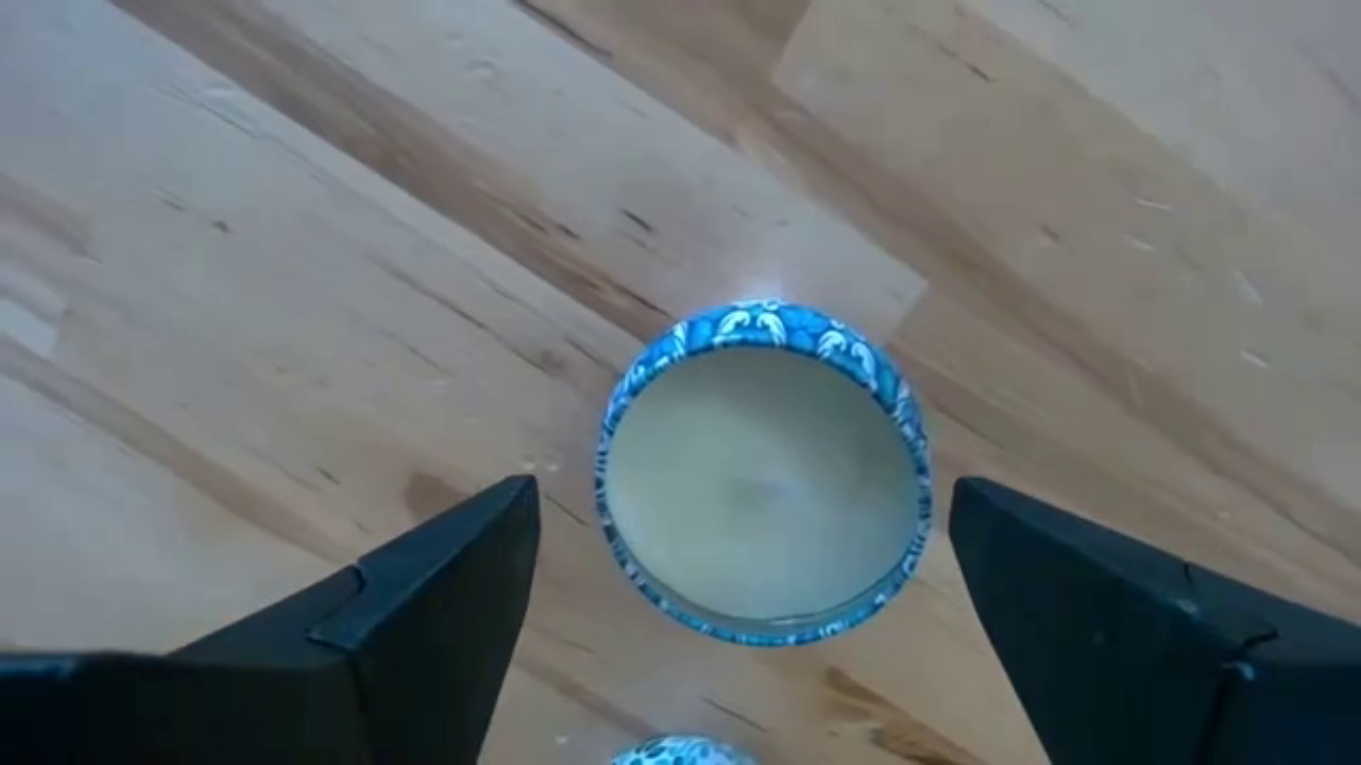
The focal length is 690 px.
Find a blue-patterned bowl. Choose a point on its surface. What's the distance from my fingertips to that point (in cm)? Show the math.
Where the fingertips would meet: at (760, 502), depth ≈ 10.9 cm
Blue-patterned bowl: at (777, 326), depth ≈ 11.4 cm
Ahead = object depth − fingertip depth = 11.4 − 10.9 = 0.5 cm
Right of the fingertips ≈ 0.3 cm
Down from the fingertips ≈ -2.8 cm
Total distance = √(ahead² + right² + down²) = √(0.5² + 0.3² + (-2.8)²) = 2.9 cm
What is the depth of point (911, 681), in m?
0.169
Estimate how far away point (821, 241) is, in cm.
14.3
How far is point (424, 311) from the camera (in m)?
0.158
